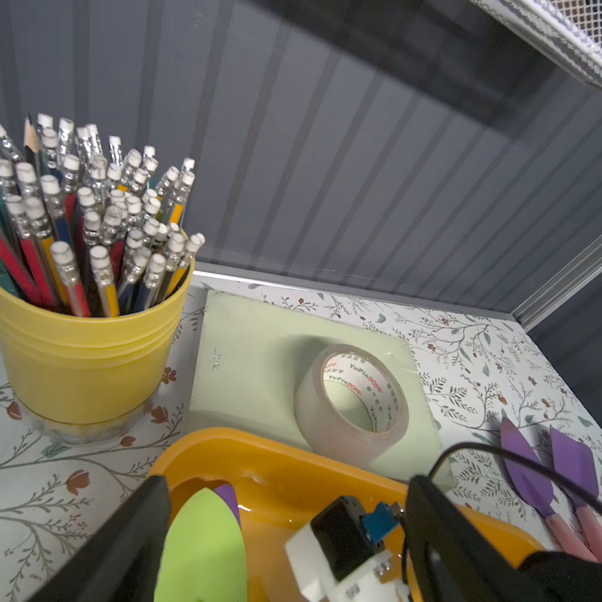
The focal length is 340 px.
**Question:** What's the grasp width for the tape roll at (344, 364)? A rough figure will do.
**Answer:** Roughly 10 cm

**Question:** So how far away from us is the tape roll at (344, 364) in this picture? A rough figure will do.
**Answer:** Roughly 34 cm

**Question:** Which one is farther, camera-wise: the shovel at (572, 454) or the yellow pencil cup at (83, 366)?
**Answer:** The shovel

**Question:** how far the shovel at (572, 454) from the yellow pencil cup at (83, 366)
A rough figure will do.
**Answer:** Roughly 61 cm

